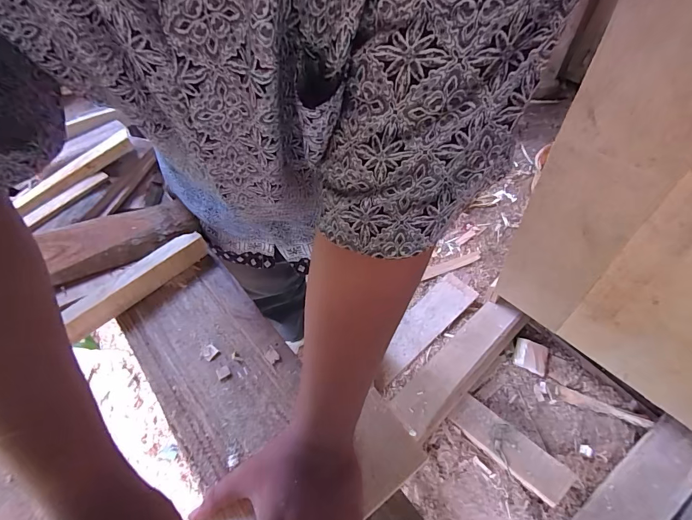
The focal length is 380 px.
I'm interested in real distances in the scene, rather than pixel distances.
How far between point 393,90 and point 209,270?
17.16 inches

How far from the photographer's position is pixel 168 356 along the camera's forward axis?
466 millimetres

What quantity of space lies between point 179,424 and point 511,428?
0.902 meters

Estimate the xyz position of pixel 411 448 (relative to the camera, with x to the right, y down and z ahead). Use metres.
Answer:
(0.067, 0.191, 0.386)

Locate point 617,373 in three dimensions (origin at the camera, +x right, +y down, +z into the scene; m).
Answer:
(0.697, 0.291, 0.971)

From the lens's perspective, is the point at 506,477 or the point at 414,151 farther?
the point at 506,477

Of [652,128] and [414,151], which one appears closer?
[414,151]

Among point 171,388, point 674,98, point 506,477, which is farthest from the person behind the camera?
point 506,477

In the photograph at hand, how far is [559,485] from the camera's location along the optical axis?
0.923 m

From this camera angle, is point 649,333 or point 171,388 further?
point 649,333

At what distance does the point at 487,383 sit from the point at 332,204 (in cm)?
106.3

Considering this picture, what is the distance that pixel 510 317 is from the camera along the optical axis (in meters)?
1.176

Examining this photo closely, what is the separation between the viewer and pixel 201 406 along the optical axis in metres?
0.429

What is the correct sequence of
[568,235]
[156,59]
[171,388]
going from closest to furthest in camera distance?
[156,59] < [171,388] < [568,235]

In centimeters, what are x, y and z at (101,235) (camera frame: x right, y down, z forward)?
(-33.2, -3.3, 51.5)

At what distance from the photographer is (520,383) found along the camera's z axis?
112.2 centimetres

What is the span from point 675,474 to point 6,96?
143.6 centimetres

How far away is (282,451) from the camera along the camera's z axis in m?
0.348

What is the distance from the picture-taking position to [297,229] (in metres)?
0.521

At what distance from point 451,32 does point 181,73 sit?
0.140 metres

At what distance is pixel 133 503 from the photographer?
0.231 m

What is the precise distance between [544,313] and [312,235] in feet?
2.636

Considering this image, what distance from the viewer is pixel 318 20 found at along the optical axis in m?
0.194
